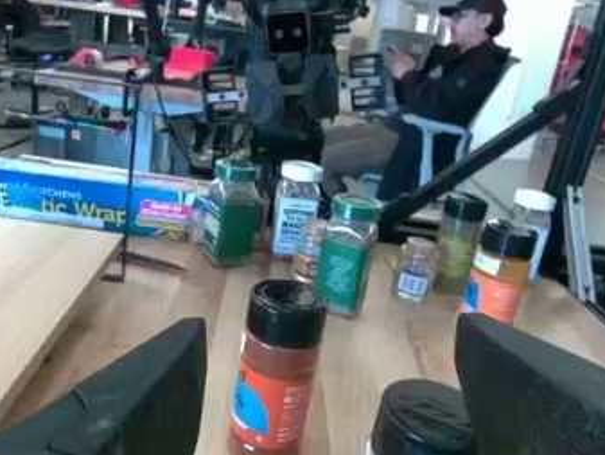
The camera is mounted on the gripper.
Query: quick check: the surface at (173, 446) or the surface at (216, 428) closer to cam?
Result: The surface at (173, 446).
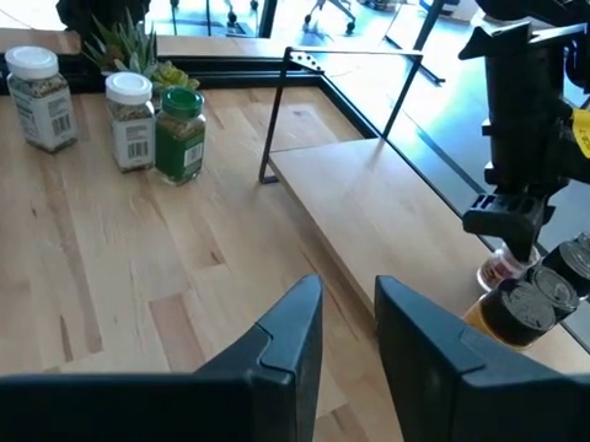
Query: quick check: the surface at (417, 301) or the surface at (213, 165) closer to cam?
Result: The surface at (417, 301).
